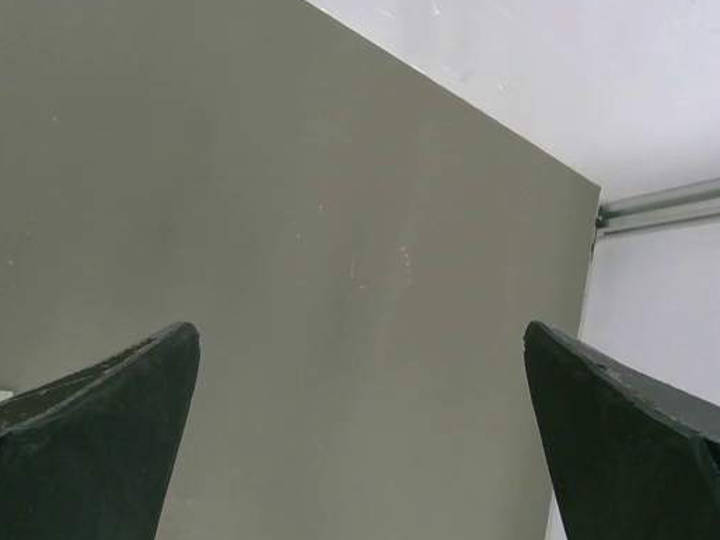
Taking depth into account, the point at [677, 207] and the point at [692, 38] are 0.218 metres apart.
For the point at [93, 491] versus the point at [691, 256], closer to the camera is the point at [93, 491].
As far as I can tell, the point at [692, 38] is 0.350 metres from the camera.
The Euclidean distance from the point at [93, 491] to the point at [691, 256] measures 0.551 metres.
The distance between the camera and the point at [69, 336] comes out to 0.318 metres.
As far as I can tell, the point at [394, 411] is 0.418 metres from the camera.
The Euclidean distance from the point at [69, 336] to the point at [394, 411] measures 0.228 metres.
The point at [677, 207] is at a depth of 0.525 metres.
